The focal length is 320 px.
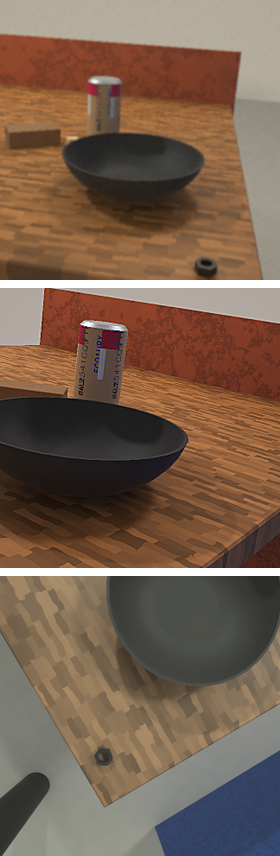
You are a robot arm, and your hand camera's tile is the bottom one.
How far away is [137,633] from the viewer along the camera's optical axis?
0.369m

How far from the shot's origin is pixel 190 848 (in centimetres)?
87.2

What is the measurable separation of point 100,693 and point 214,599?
0.599 ft

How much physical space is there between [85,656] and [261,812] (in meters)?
0.696

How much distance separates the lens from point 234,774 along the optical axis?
1148 millimetres

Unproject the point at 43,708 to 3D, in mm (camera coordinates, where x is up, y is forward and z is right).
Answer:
(26, 1079, -320)

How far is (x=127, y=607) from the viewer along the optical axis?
36.5 cm

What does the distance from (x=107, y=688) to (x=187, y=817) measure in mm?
791

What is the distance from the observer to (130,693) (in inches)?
15.30

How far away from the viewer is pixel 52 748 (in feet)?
3.565

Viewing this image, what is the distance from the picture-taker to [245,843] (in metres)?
0.763

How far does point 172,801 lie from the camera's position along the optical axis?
1131 millimetres

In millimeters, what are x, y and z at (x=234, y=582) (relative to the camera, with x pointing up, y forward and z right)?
(163, 383, 115)

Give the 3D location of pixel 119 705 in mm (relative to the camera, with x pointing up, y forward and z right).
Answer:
(13, 388, -24)

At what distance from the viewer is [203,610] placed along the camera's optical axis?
1.276ft
